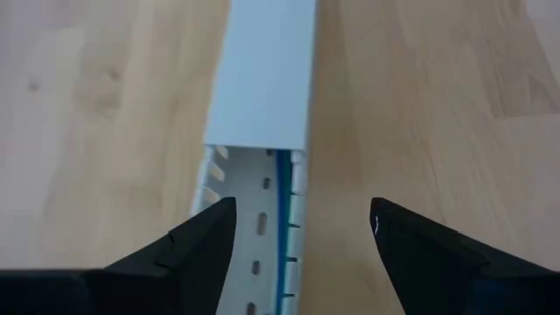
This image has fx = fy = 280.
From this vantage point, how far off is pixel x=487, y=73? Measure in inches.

7.5

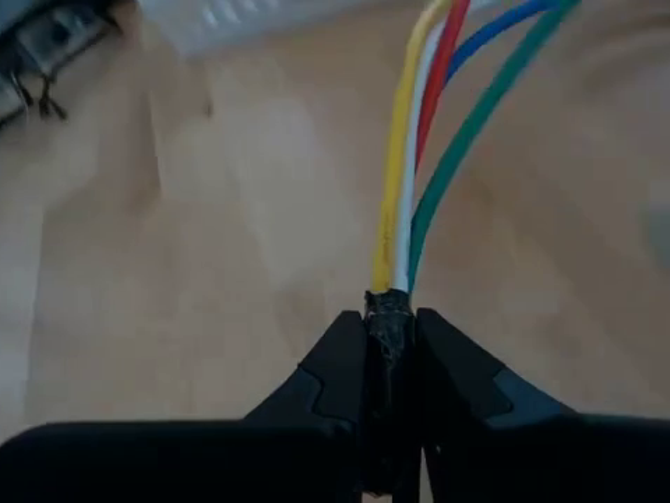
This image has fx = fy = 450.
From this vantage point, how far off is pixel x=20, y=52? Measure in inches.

14.3

